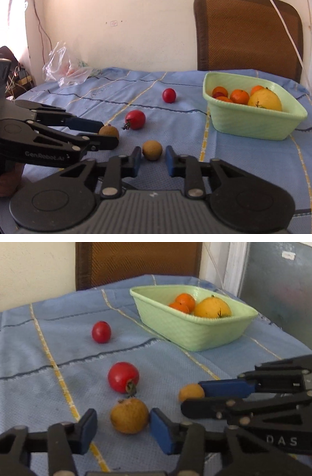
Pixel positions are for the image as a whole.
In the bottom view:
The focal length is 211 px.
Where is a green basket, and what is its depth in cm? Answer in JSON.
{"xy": [191, 334], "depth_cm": 25.2}
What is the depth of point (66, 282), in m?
0.440
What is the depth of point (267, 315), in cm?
49.6
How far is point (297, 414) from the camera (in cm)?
9.3
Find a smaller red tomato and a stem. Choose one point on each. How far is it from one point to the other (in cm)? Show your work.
Smaller red tomato: pixel (101, 331), depth ≈ 27.1 cm
Stem: pixel (131, 387), depth ≈ 18.6 cm
Difference in the image plane ≈ 7.3 cm
Depth difference = 27.1 − 18.6 = 8.5 cm
Total distance = √(difference in the image plane² + depth difference²) = √(7.3² + 8.5²) = 11.2 cm
